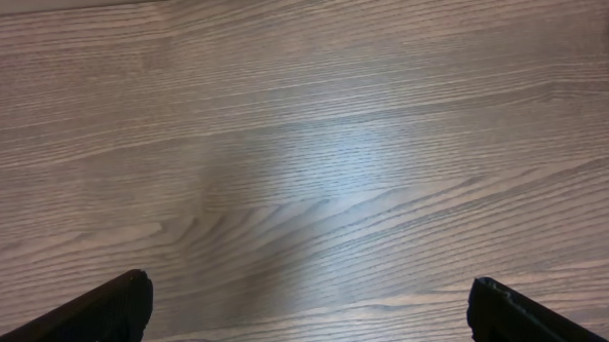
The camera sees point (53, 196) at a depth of 14.5 inches.
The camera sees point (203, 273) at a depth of 14.5 inches.
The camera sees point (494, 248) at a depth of 15.2 inches.
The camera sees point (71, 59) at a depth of 15.1 inches.
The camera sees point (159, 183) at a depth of 14.8 inches.
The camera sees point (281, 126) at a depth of 15.2 inches.
